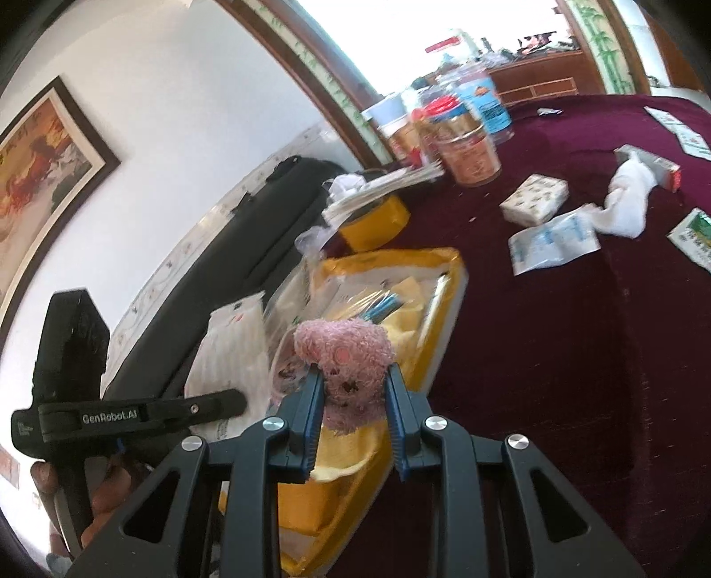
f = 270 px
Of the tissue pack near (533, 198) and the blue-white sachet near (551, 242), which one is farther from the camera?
the tissue pack

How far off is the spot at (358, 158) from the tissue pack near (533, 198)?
1.589 m

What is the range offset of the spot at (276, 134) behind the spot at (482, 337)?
1.178 m

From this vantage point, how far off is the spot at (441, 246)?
0.312 m

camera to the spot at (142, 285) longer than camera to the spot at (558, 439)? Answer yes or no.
yes

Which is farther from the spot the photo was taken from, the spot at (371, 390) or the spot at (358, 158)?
the spot at (358, 158)

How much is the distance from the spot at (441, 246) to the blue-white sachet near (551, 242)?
0.140 m

